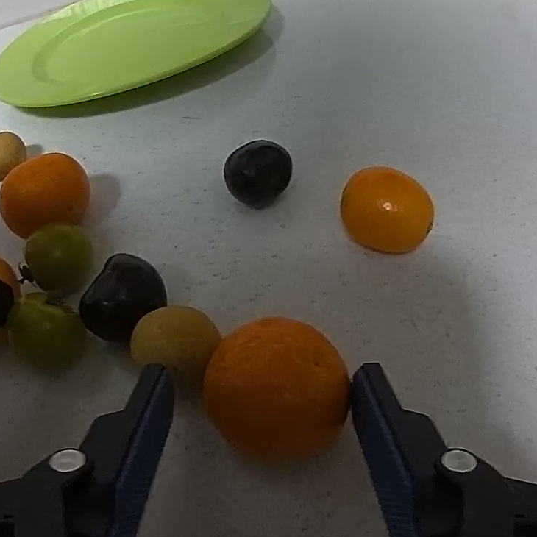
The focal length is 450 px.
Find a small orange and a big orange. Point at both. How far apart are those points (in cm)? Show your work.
Small orange: at (388, 212), depth ≈ 15.5 cm
Big orange: at (44, 189), depth ≈ 16.8 cm
Difference in the image plane ≈ 13.3 cm
Depth difference = 16.8 - 15.5 = 1.3 cm
Straight-line distance = √(difference in the image plane² + depth difference²) = √(13.3² + 1.3²) = 13.4 cm
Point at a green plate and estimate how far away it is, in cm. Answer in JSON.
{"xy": [130, 36], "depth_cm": 31.6}
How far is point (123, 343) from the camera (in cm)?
15.6
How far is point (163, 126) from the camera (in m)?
0.24
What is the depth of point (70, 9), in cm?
34.7
